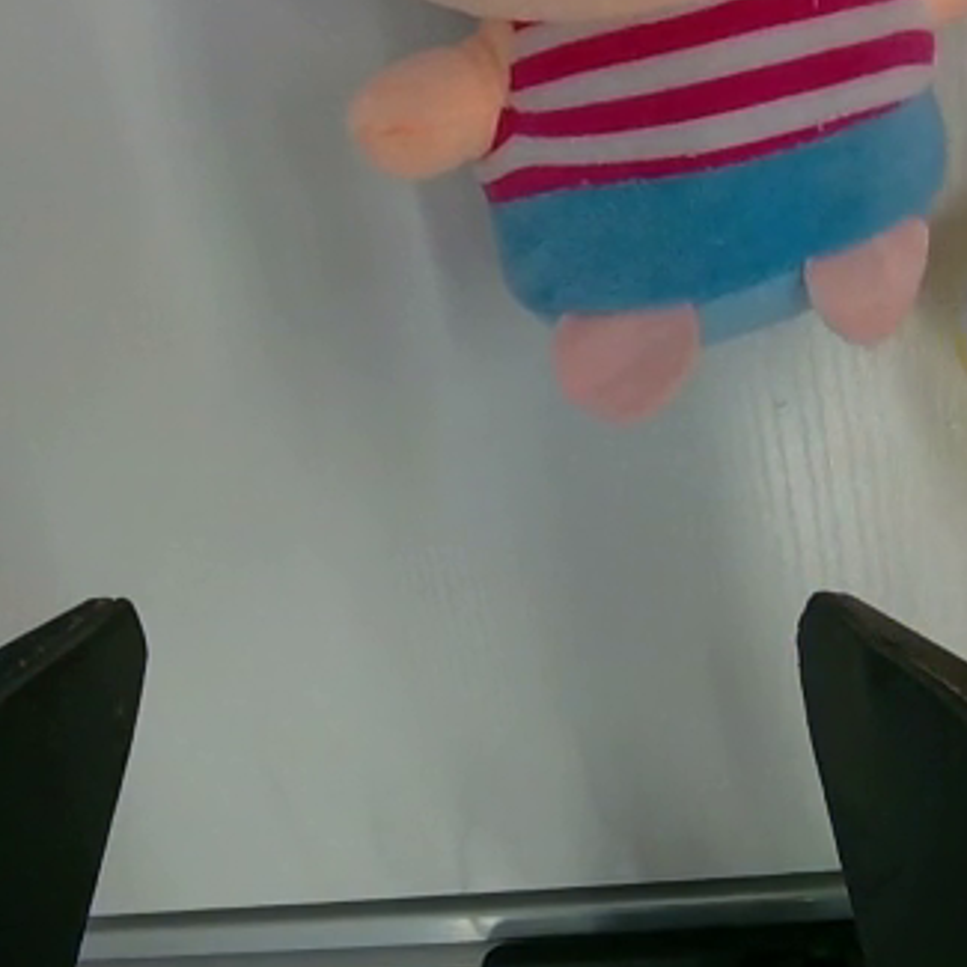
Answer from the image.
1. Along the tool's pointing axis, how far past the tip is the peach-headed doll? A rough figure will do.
99 mm.
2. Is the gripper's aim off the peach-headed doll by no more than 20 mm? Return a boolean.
False
